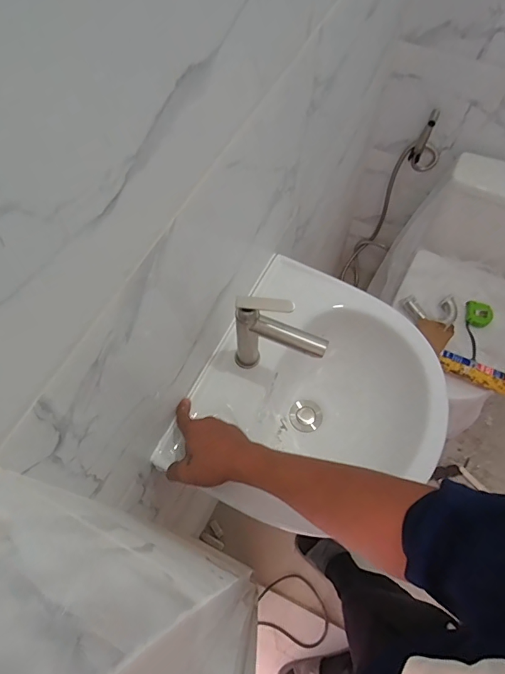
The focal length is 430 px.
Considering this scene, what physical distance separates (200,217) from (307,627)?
1.14 metres

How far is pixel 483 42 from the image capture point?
0.94 metres

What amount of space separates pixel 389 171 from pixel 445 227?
0.25 meters

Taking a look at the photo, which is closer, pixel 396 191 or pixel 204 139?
pixel 204 139

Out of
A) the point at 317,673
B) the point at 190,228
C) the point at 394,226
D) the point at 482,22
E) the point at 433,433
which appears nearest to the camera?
the point at 190,228

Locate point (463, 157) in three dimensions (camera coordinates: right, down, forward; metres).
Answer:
(0.524, -0.446, 1.063)

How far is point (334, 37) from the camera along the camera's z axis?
1.948ft

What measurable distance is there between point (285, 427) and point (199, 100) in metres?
0.54

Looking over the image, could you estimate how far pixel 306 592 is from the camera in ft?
3.91

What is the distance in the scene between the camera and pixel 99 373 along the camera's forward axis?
37.7 centimetres

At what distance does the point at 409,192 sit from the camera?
1335mm

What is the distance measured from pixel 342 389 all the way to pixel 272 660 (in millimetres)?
881

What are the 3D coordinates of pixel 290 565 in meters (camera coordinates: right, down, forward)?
(0.110, 0.656, 1.221)

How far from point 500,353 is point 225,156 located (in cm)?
95.1

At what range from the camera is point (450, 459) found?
1.37 meters

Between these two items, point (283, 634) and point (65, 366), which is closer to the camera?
point (65, 366)

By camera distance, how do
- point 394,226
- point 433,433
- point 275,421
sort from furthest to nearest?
point 394,226 → point 275,421 → point 433,433

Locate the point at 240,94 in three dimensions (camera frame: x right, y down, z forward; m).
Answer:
(-0.011, -0.227, 0.404)

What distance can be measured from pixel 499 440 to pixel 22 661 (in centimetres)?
158.0

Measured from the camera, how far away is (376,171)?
128.4 cm

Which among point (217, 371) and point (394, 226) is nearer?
point (217, 371)

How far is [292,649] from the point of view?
3.723ft

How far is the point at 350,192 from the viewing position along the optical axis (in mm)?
1358
